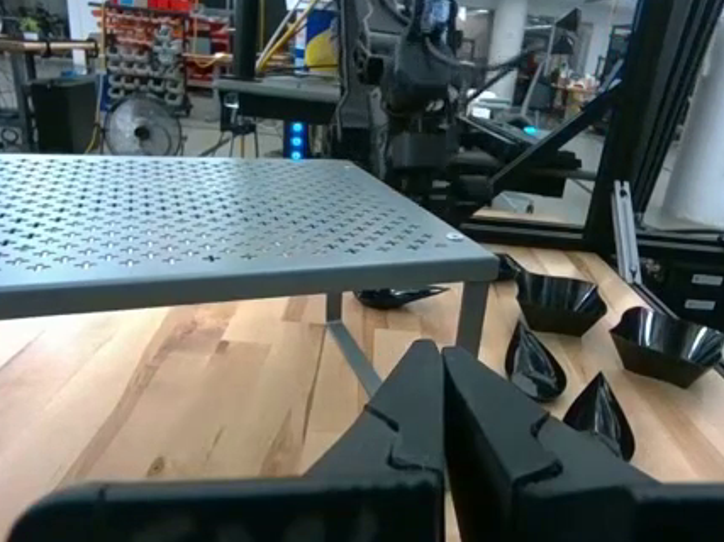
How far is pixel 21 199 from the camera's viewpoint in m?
0.292

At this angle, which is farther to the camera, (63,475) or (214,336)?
(214,336)

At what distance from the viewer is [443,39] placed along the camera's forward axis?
0.521 m

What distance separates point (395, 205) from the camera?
1.111 feet

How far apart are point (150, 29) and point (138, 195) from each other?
3.133m

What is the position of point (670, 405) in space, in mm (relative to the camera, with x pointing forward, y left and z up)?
(435, -255, -111)

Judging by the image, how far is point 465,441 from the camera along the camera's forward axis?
80 mm

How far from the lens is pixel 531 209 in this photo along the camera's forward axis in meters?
0.878

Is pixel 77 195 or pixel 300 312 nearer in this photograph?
pixel 77 195

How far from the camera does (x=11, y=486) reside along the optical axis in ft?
1.042

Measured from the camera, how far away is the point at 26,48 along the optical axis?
2997 mm

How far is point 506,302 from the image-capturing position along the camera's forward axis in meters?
0.591

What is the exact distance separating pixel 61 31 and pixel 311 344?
13.014 ft

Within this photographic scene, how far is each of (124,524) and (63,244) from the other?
0.774ft

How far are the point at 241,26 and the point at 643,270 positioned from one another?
2.705ft

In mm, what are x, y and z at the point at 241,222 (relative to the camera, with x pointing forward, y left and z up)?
(286, 61, 25)

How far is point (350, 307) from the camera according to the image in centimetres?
55.3

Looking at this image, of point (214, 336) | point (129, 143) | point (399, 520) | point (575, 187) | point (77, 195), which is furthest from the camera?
point (129, 143)

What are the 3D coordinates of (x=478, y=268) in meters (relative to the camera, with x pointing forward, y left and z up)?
(0.269, -0.058, 0.001)

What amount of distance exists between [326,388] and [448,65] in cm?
31.6

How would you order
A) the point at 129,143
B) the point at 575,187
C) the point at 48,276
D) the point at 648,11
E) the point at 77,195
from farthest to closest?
1. the point at 129,143
2. the point at 575,187
3. the point at 648,11
4. the point at 77,195
5. the point at 48,276

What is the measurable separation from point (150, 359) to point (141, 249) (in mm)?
222

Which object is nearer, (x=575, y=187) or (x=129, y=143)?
(x=575, y=187)
